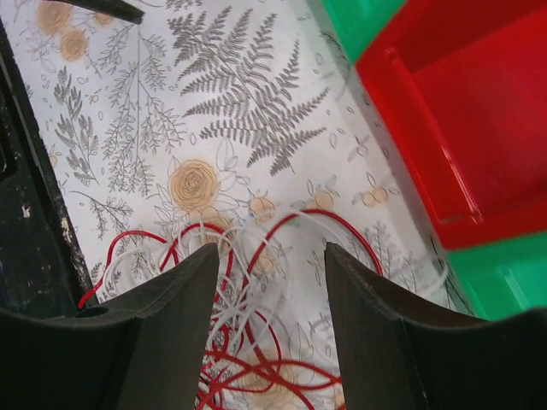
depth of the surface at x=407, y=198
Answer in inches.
8.4in
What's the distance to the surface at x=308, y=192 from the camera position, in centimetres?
23.1cm
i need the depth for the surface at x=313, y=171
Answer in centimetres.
23.1cm
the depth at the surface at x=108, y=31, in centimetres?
28.3cm
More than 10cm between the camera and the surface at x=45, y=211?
Yep
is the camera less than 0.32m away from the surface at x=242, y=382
Yep
